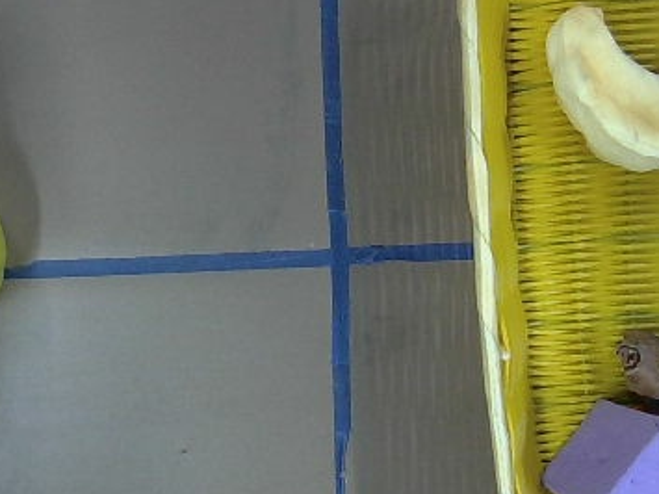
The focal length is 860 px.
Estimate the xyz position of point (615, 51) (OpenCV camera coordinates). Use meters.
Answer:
(0.145, -0.100, 0.458)

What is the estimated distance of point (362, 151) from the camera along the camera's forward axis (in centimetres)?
48.6

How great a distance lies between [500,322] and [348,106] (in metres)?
0.146

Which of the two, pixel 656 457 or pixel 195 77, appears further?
pixel 195 77

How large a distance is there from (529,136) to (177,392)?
9.59 inches

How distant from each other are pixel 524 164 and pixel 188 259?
0.194 m

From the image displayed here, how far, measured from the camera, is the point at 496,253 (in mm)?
438

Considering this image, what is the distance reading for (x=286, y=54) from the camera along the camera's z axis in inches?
18.87

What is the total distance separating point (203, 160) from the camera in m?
0.479

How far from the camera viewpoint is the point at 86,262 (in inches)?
18.76

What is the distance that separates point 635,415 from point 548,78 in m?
0.185

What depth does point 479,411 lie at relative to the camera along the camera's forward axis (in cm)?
50.0

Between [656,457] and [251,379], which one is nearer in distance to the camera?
[656,457]

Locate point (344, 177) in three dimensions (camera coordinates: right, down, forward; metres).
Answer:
(0.008, -0.039, 0.486)

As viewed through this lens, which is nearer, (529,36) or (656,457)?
(656,457)

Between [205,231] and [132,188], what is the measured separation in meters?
0.047

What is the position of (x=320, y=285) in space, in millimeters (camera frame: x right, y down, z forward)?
(-6, 22, 488)

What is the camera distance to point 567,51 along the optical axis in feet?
1.495

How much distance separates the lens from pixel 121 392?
0.482 m

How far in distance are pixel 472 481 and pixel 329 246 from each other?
0.524 feet

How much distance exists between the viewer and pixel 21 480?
48.0 cm
